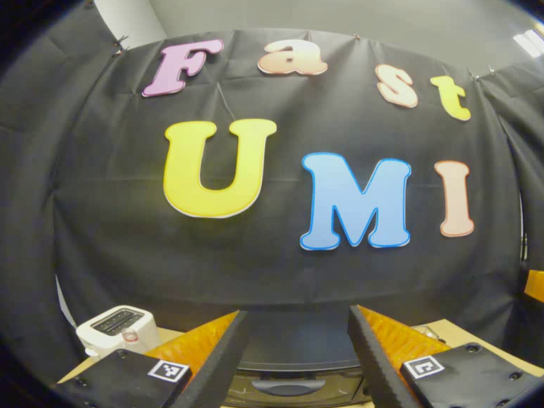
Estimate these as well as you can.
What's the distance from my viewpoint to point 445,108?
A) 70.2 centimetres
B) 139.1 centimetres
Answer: A)
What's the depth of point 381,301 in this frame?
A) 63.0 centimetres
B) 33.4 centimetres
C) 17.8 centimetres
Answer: A)
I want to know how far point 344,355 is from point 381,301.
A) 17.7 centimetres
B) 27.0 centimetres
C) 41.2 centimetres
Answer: C)
